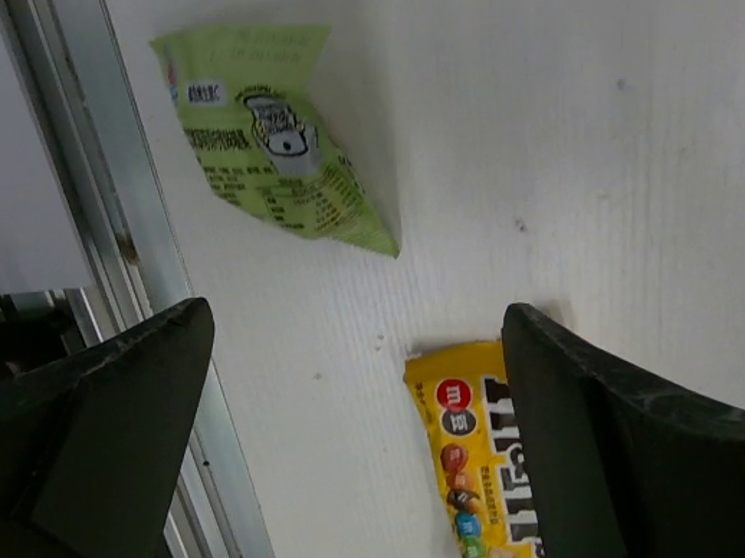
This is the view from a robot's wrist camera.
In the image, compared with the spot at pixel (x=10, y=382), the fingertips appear higher.
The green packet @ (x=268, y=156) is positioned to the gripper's left.
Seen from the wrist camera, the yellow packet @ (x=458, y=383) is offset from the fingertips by 4 centimetres to the right.
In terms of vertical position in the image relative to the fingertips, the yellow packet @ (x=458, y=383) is further down.
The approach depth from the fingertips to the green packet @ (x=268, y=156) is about 5 centimetres.
